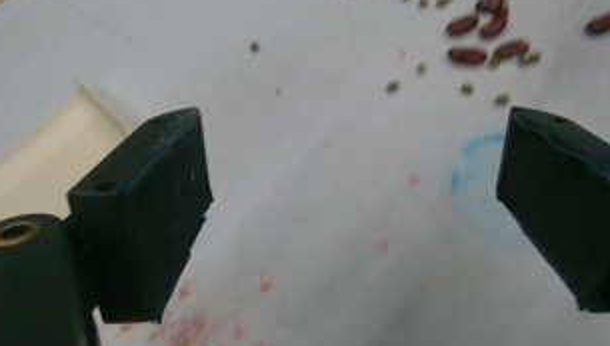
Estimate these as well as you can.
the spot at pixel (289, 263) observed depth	16.5 cm
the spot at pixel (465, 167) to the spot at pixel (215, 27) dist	17.1 cm
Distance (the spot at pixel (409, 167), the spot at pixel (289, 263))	6.0 cm
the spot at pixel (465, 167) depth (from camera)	16.5 cm
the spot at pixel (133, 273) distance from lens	8.0 cm
